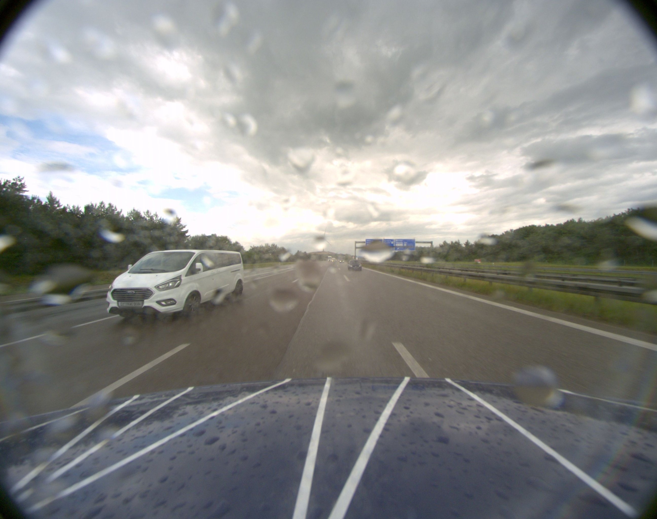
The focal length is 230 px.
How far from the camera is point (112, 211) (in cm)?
3189

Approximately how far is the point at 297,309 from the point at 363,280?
32.9 ft

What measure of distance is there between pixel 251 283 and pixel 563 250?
74.6 m

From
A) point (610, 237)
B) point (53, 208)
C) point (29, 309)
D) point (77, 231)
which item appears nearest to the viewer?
point (29, 309)

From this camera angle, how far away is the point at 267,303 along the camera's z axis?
893cm

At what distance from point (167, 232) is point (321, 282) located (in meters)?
34.1

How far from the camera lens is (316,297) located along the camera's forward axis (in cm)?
999

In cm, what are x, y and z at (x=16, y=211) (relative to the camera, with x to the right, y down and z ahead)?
(-2503, -400, 1843)

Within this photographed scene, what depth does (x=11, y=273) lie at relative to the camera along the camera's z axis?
774 inches

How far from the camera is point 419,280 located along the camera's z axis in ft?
51.4

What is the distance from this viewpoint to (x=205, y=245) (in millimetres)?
51002

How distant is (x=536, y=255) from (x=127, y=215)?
9521 cm

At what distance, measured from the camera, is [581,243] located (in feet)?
199

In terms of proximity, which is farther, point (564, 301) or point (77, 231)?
point (77, 231)

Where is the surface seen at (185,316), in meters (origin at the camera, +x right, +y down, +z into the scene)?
(-4.04, 1.53, 6.48)

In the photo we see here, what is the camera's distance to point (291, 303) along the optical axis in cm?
886

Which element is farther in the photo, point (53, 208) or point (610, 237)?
point (610, 237)

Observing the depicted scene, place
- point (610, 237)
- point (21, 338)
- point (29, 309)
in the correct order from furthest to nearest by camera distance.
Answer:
point (610, 237)
point (29, 309)
point (21, 338)

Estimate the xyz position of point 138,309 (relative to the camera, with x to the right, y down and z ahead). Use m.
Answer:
(-4.88, 1.20, 5.87)

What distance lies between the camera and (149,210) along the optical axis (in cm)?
3894

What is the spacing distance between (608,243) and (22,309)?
76.4 metres

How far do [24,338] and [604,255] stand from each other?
73.7m

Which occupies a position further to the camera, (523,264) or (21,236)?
(523,264)
